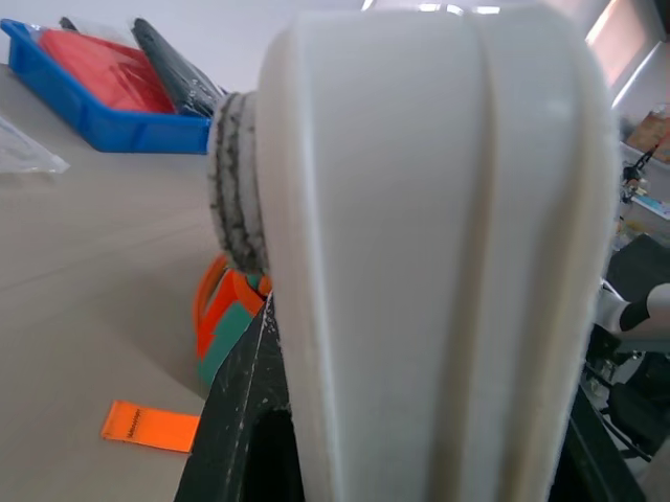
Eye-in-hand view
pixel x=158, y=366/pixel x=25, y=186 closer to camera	pixel x=158, y=366
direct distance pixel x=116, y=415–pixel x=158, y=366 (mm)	49
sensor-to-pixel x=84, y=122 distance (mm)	518
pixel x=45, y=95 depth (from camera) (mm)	553
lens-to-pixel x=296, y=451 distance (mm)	61
